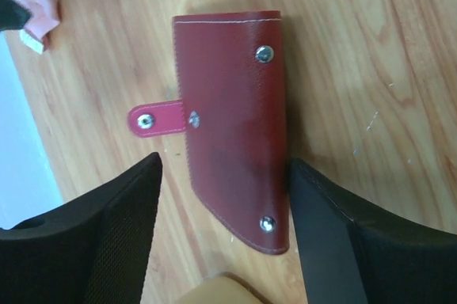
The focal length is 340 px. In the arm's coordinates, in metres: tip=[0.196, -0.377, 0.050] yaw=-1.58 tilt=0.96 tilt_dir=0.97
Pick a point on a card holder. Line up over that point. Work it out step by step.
Card holder: at (229, 112)
Where the gripper would land: (238, 154)
Error right in the image ≈ -0.008 m
Error up in the image ≈ 0.018 m
Image right, in the arm's axes = (cos(yaw), sin(yaw)) = (cos(-1.58), sin(-1.58)) = (-0.009, -1.000)
Image up, in the arm's axes = (-sin(yaw), cos(yaw)) = (1.000, -0.009)
Move = error right · image right + error up · image up = -0.008 · (-0.009, -1.000) + 0.018 · (1.000, -0.009) = (0.018, 0.008) m
Goal = tip + move = (0.196, -0.377) + (0.018, 0.008) = (0.214, -0.369) m
Length of the move = √(0.018² + 0.008²) = 0.01970 m
Lined up to begin with (within 0.02 m)? 0.01970 < 0.02, so yes
